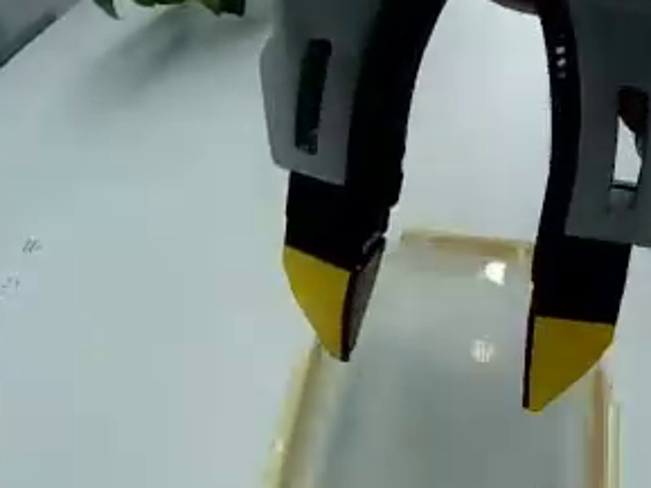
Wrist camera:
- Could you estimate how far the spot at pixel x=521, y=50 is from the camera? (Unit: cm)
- roughly 41.6 cm
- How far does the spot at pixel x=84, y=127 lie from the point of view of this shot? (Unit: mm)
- roughly 492 mm
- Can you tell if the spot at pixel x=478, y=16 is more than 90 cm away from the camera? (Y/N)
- N
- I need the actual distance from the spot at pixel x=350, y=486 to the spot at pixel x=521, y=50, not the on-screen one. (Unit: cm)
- roughly 41.4 cm
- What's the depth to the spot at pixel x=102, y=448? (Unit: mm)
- roughly 247 mm
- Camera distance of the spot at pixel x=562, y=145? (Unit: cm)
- roughly 8.6 cm
